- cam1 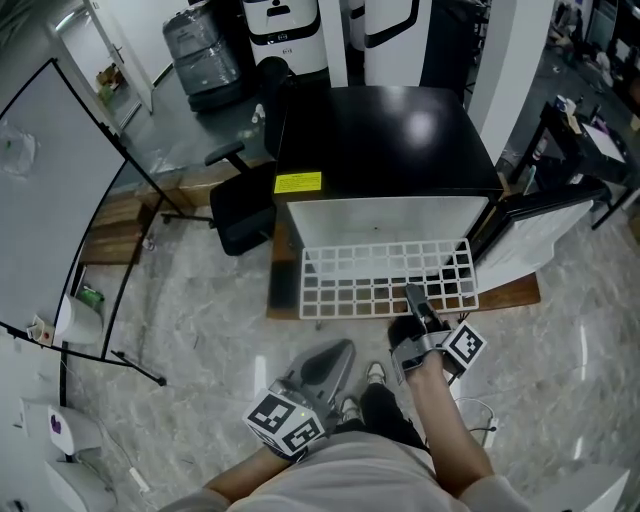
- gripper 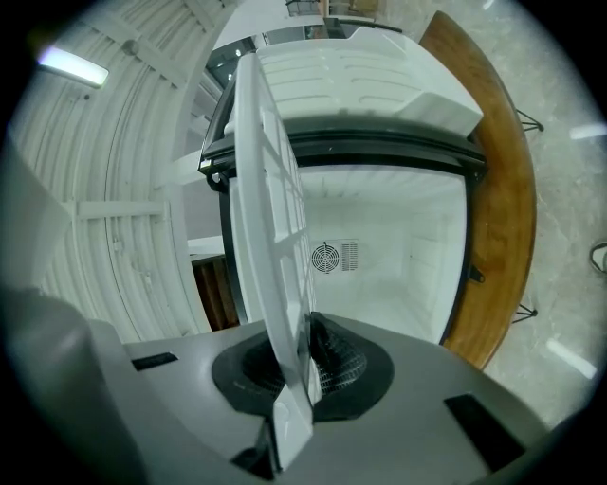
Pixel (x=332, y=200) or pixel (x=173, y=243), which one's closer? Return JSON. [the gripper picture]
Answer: {"result": "pixel (x=332, y=200)"}
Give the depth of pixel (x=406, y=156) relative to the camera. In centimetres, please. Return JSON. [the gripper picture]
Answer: {"result_cm": 15.1}
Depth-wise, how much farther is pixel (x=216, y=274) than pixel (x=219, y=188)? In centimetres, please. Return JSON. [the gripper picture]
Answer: {"result_cm": 180.0}
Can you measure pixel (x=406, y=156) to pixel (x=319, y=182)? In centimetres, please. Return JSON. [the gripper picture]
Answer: {"result_cm": 14.1}
